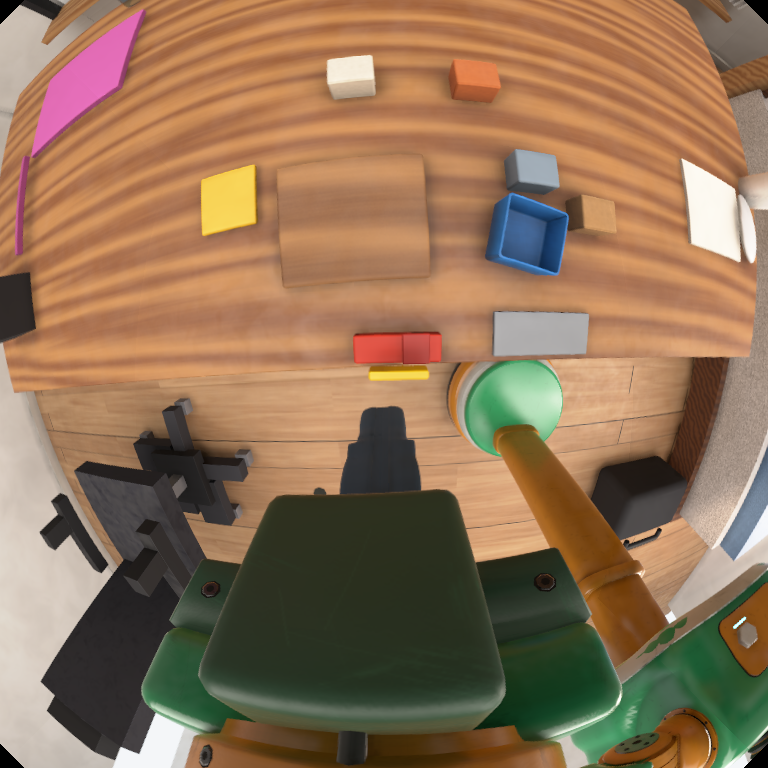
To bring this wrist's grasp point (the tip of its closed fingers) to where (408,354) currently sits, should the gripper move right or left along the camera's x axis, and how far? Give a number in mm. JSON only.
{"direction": "right", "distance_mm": 26}

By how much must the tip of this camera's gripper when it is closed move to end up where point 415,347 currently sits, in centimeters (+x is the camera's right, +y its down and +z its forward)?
(3.4, -5.8, 16.7)

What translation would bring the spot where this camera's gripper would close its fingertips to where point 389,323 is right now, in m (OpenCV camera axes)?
(0.006, -0.087, 0.180)

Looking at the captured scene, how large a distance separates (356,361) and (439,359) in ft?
0.30

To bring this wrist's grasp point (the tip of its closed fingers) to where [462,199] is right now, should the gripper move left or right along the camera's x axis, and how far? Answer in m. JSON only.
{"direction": "right", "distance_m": 0.086}

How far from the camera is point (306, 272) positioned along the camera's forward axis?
31.4cm

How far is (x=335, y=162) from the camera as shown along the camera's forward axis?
274mm

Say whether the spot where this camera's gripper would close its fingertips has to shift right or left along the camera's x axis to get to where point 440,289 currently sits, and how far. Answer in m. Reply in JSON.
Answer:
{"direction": "right", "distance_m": 0.062}

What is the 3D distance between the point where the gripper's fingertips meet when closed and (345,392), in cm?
101.0

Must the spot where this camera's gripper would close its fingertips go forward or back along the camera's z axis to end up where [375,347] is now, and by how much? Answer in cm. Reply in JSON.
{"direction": "forward", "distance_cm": 17.1}

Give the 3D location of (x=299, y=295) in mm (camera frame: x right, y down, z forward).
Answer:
(-95, -100, 340)

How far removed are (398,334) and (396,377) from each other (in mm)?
59

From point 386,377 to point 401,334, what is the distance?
61mm

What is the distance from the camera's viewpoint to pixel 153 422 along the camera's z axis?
1247mm

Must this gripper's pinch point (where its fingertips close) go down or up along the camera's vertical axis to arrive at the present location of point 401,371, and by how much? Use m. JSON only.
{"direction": "up", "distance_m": 0.031}

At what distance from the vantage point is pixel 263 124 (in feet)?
0.89

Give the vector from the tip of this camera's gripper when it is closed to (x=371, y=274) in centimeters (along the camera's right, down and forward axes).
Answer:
(-1.3, -13.3, 14.6)

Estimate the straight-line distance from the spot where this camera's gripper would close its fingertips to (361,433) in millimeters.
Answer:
31

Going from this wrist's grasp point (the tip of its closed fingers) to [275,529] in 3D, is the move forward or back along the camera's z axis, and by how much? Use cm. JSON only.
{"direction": "back", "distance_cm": 12.7}

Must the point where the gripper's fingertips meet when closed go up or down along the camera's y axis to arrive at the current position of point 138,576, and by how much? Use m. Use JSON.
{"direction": "down", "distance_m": 0.471}
